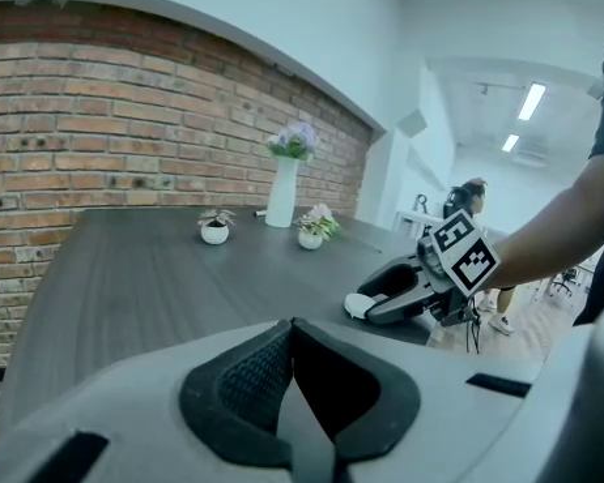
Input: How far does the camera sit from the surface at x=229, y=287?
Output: Approx. 0.295 meters.
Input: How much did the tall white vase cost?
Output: The photo doesn't show what the vase cost, so I can't tell.
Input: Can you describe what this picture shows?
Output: A dark table by a brick wall holds a tall white vase of flowers and two small potted plants, while a second gripper with black-and-white square markers holds a small white object at the table's edge.
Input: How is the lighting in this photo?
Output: Bright, with a cool tint
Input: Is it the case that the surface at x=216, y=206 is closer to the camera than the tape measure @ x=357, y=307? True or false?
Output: False.
